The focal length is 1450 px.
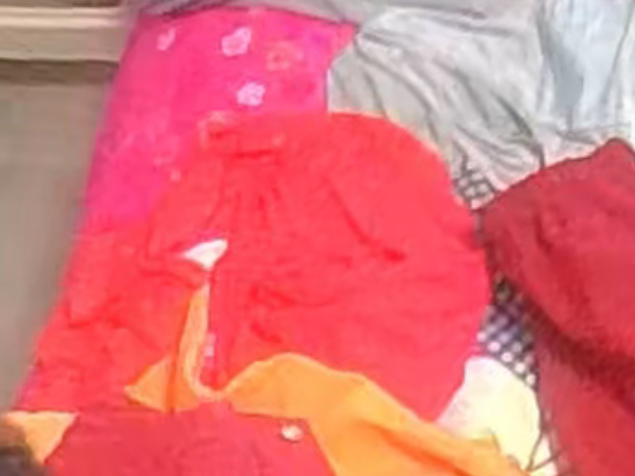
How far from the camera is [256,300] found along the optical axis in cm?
86.5

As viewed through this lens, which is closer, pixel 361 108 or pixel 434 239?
pixel 434 239

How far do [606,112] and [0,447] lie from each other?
60.8cm

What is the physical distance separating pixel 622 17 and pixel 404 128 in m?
0.16

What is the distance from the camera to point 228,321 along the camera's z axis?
2.895 feet

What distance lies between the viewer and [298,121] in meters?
0.93

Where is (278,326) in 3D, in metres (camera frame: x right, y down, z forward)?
(-0.022, 0.052, 0.849)

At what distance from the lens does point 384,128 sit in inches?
36.44

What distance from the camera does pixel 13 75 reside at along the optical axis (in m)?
1.70

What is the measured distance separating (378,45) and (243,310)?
214mm

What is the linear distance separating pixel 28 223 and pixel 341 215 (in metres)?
0.99

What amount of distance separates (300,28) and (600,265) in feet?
1.03

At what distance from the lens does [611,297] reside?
0.78 meters

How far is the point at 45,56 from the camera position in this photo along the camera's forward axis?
5.466 feet

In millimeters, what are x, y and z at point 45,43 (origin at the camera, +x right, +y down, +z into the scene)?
(-299, -215, 1644)

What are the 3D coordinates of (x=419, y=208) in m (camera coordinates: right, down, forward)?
(0.063, -0.018, 0.896)

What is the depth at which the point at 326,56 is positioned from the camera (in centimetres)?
98.9

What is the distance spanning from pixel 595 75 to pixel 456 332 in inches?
8.20

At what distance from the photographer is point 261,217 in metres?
0.91

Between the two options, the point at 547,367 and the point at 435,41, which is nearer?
the point at 547,367
